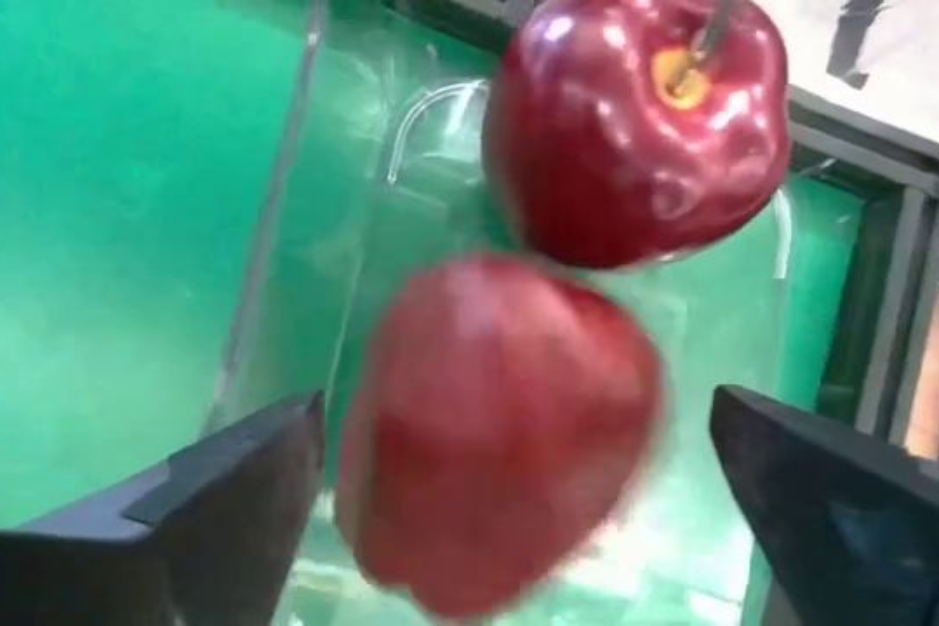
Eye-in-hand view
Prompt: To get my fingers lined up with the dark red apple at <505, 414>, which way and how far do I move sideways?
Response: left by 0.5 cm

